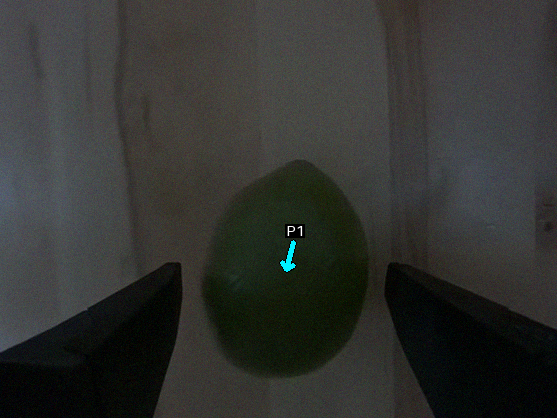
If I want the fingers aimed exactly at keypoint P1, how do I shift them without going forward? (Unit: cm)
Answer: left by 0.1, up by 0.9
